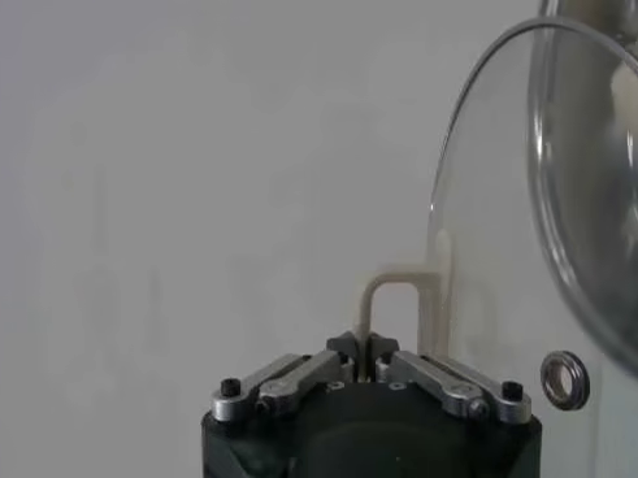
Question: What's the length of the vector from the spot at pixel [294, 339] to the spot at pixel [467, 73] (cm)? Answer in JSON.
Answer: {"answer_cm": 41.1}

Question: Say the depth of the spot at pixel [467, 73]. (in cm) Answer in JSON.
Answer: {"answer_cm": 53.2}

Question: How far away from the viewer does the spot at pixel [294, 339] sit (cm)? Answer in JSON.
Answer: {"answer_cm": 57.6}

